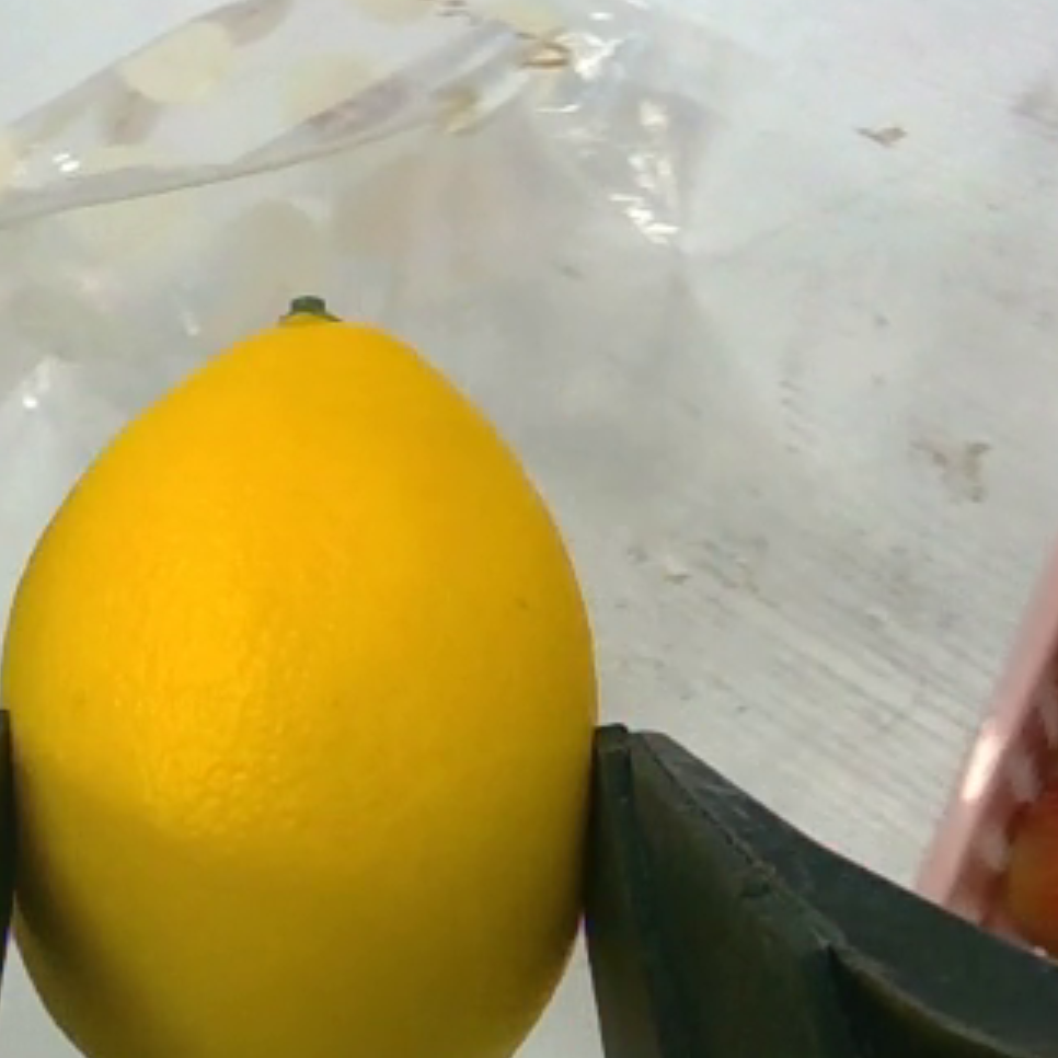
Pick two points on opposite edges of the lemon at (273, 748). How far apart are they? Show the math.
Physical span: about 5.4 cm
Endpoints: (16, 767), (589, 727)
Span in pixels = sqrt((589 - 16)^2 + (767 - 727)^2) = 574 px
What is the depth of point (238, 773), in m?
0.121
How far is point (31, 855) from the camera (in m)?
0.134
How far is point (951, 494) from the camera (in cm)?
34.9
